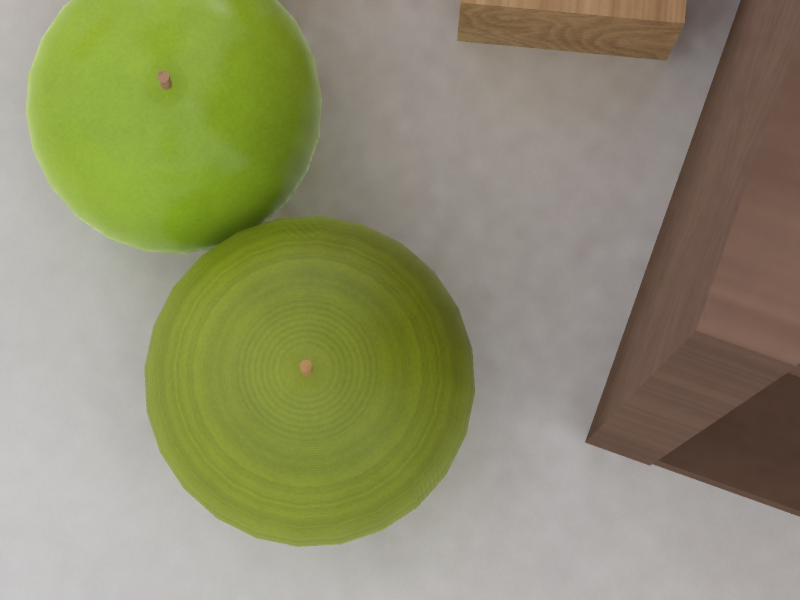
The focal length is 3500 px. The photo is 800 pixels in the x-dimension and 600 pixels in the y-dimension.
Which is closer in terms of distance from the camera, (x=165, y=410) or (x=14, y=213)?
(x=165, y=410)

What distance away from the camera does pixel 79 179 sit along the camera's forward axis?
754mm

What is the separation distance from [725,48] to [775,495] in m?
0.10

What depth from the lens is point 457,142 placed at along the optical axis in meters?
0.80

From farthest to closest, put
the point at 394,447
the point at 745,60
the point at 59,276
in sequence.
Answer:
1. the point at 59,276
2. the point at 394,447
3. the point at 745,60

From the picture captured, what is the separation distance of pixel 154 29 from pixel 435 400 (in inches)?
3.90

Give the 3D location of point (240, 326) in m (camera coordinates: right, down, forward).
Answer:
(-0.033, 0.006, 0.735)

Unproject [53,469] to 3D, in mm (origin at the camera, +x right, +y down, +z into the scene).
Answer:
(-79, 38, 796)

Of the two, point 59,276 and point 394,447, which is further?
point 59,276

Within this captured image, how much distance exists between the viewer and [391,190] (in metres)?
0.80

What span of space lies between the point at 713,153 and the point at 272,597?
0.599 ft

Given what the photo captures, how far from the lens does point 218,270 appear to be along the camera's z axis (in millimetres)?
746

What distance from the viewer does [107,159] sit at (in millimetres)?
747

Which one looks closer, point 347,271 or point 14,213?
point 347,271

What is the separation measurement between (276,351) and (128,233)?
5.1 cm

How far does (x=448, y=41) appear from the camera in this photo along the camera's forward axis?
806 mm

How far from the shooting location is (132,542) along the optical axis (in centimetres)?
79.4

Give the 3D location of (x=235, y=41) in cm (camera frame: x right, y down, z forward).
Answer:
(-3.5, -5.5, 74.9)

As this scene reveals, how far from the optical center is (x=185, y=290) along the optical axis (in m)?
0.75

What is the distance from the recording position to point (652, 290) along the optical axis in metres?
0.72

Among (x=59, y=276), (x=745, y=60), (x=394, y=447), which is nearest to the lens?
(x=745, y=60)

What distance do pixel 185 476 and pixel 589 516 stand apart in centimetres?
10.0

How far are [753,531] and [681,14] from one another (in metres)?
0.12
